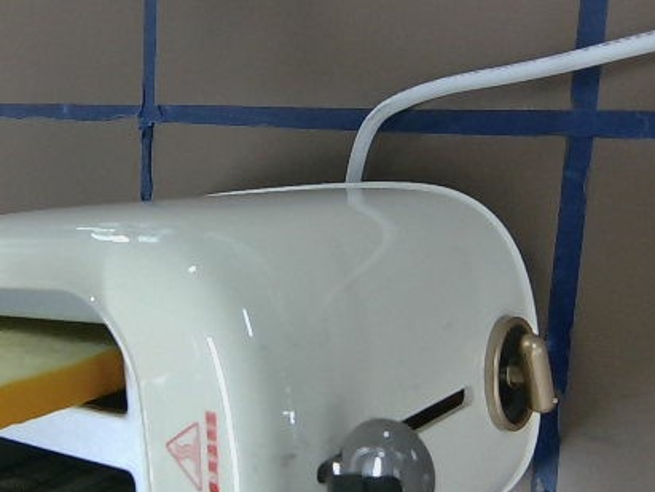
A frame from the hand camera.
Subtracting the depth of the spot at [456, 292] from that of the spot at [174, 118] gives seventeen centimetres.
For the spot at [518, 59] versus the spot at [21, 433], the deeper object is the spot at [518, 59].
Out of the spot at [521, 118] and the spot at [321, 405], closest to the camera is the spot at [321, 405].
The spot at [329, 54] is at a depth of thirty-four centimetres.
